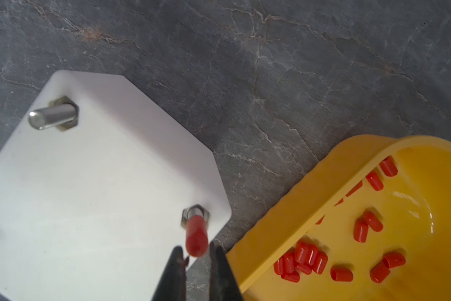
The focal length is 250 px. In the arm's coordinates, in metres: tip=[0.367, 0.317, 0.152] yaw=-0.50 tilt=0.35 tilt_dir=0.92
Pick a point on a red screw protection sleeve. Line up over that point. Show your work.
Red screw protection sleeve: pixel (196, 238)
Where the gripper would land: (193, 224)
Offset right in the picture ~ 0.000 m
Offset up in the picture ~ 0.008 m, after correcting for the viewing angle (in raw pixels, the point is below the landing spot)
Picture right, in the arm's axes = (cos(yaw), sin(yaw)) = (cos(-0.50), sin(-0.50)) = (0.878, -0.479)
Picture up, in the arm's axes = (-sin(yaw), cos(yaw)) = (0.479, 0.878)
Move = offset right * picture right + offset up * picture up = 0.000 * (0.878, -0.479) + 0.008 * (0.479, 0.878) = (0.004, 0.007) m
Target = tip + move = (0.367, 0.317) + (0.004, 0.007) = (0.371, 0.324) m
Distance to move = sqrt(0.004**2 + 0.007**2) = 0.008 m
Already lined up (within 0.02 m)? 0.008 < 0.02, so yes
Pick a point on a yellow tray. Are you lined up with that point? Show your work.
Yellow tray: pixel (450, 289)
Where the gripper would land: (193, 224)
Offset right in the picture ~ 0.234 m
Offset up in the picture ~ -0.103 m
Picture right, in the arm's axes = (cos(yaw), sin(yaw)) = (cos(-0.50), sin(-0.50)) = (0.878, -0.479)
Picture up, in the arm's axes = (-sin(yaw), cos(yaw)) = (0.479, 0.878)
Move = offset right * picture right + offset up * picture up = 0.234 * (0.878, -0.479) + (-0.103) * (0.479, 0.878) = (0.156, -0.203) m
Target = tip + move = (0.367, 0.317) + (0.156, -0.203) = (0.523, 0.114) m
Distance to move = sqrt(0.156**2 + (-0.203)**2) = 0.256 m
Lined up (within 0.02 m)? 0.256 >= 0.02, so no
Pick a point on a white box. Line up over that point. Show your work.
White box: pixel (77, 205)
Where the gripper would land: (193, 224)
Offset right in the picture ~ -0.057 m
Offset up in the picture ~ 0.010 m
Picture right, in the arm's axes = (cos(yaw), sin(yaw)) = (cos(-0.50), sin(-0.50)) = (0.878, -0.479)
Picture up, in the arm's axes = (-sin(yaw), cos(yaw)) = (0.479, 0.878)
Move = offset right * picture right + offset up * picture up = -0.057 * (0.878, -0.479) + 0.010 * (0.479, 0.878) = (-0.045, 0.036) m
Target = tip + move = (0.367, 0.317) + (-0.045, 0.036) = (0.322, 0.353) m
Distance to move = sqrt((-0.045)**2 + 0.036**2) = 0.058 m
Already lined up (within 0.02 m)? 0.058 >= 0.02, so no
